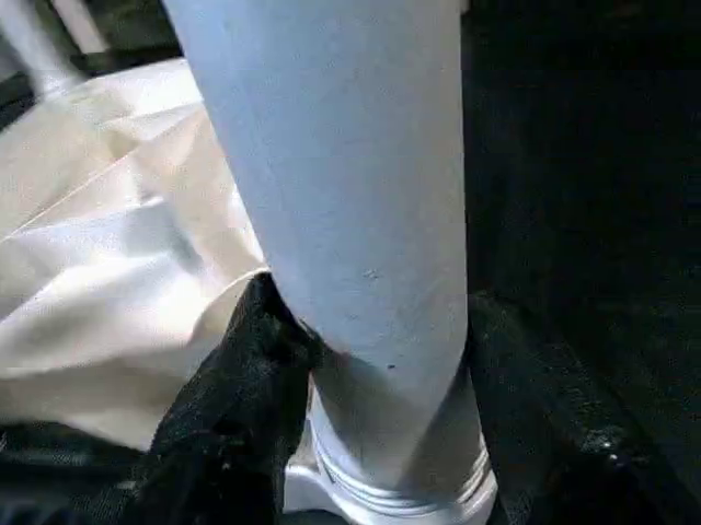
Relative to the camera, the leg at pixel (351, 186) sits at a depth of 6.1 cm.
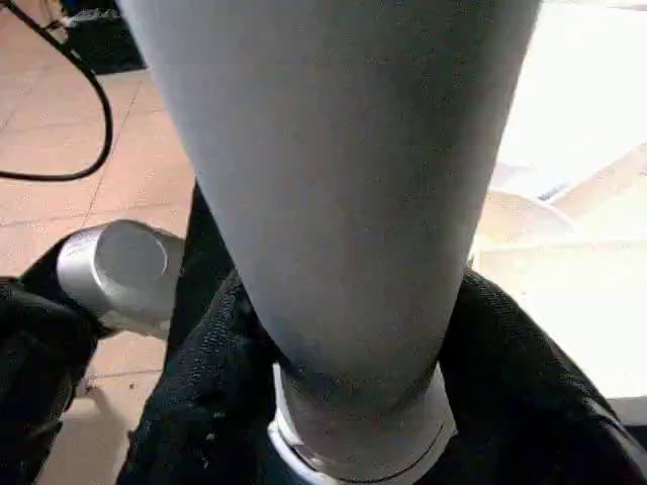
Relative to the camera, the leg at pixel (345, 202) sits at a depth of 4.8 cm.
